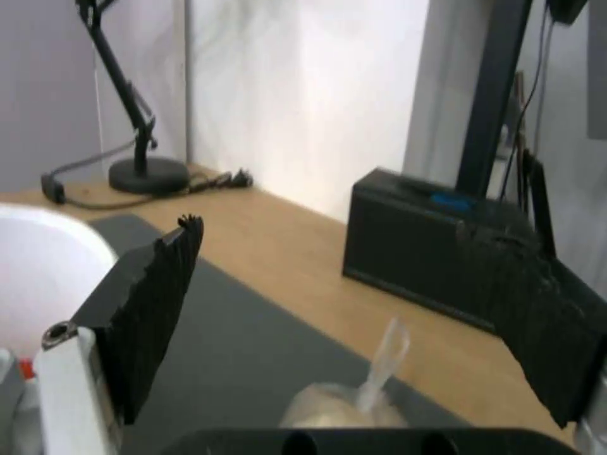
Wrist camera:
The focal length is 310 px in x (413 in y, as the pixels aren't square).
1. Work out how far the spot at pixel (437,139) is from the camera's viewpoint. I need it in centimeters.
65.3 cm
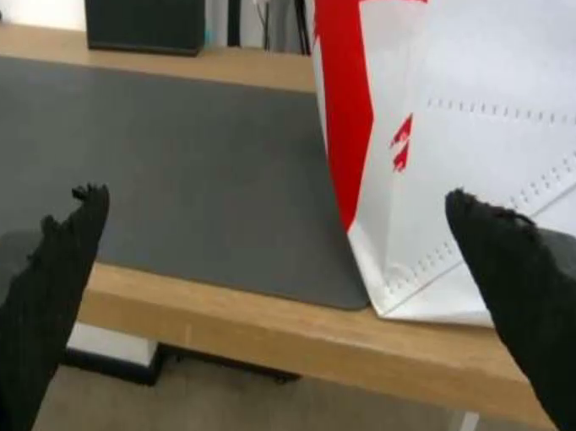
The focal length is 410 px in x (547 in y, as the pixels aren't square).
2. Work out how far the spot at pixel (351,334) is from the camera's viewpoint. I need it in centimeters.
24.2 cm
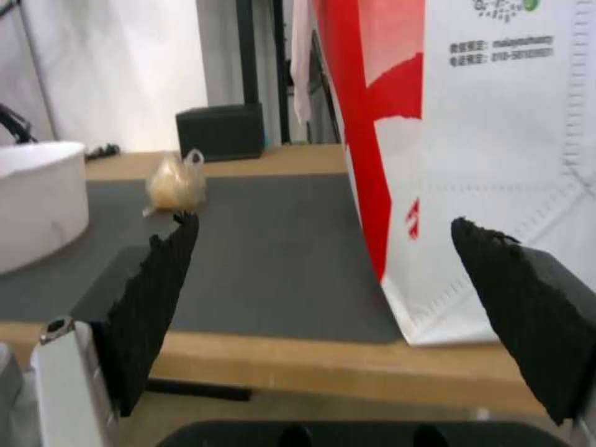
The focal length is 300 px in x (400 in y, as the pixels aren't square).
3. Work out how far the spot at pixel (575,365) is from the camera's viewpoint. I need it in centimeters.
7.4 cm
